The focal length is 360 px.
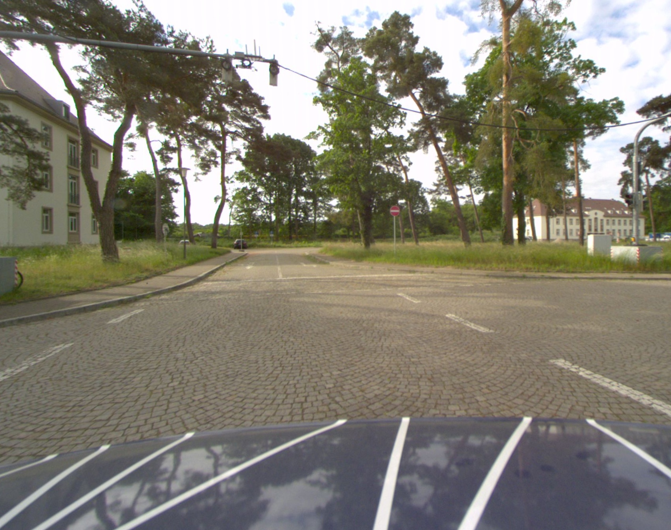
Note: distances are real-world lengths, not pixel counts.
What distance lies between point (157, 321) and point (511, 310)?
24.9 ft

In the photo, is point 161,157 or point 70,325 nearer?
point 70,325

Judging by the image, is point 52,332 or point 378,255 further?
point 378,255

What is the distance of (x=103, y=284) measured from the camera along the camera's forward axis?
13654mm

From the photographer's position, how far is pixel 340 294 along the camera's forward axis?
11.0m

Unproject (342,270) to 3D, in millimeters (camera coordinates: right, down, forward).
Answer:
(598, 266, 19083)

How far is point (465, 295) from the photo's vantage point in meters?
10.00

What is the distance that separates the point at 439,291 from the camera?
35.9ft

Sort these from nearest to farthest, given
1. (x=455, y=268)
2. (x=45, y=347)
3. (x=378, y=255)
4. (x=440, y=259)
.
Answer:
(x=45, y=347) → (x=455, y=268) → (x=440, y=259) → (x=378, y=255)

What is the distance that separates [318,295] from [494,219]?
69.1 feet

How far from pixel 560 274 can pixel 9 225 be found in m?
36.9

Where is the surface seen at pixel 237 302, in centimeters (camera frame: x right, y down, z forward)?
(-237, 94, 1014)

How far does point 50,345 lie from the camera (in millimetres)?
6924

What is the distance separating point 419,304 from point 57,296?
32.0 feet

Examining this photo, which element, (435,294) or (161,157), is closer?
(435,294)

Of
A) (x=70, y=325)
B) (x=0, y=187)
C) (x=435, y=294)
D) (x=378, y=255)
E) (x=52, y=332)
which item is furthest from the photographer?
(x=378, y=255)

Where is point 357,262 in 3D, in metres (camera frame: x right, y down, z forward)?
(1.67, -0.17, 23.26)

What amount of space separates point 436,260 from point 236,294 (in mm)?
10349

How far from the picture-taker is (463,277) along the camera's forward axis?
49.1ft

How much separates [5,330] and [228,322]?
166 inches

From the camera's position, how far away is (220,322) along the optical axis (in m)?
7.86

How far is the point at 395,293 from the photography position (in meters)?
10.8

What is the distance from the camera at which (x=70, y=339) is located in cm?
735
